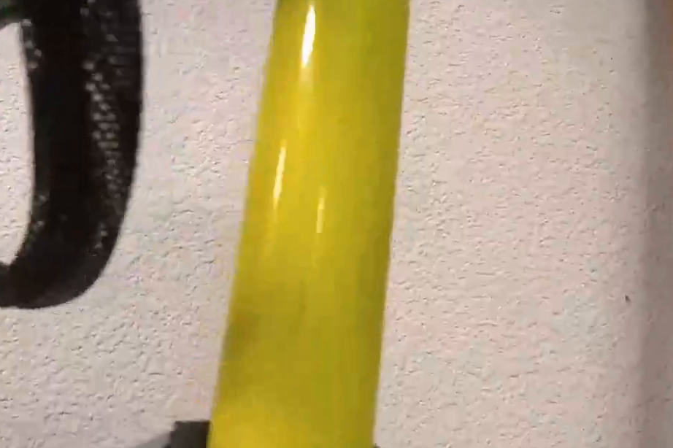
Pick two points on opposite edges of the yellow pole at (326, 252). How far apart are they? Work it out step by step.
Real size ≈ 2.3 cm
Edges: (241, 240), (388, 262)
Size in the image = √((388 − 241)² + (262 − 240)²) = 149 px
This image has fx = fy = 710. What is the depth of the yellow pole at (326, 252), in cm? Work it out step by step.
Depth = focal length × real size ÷ size in the image = 710 × 2.3 ÷ 149 = 11.0 cm
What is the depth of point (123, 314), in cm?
34.5
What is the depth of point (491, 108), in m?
0.37
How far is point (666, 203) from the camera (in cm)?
36.2
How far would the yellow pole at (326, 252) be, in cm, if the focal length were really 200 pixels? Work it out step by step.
Depth = focal length × real size ÷ size in the image = 200 × 2.3 ÷ 149 = 3.1 cm
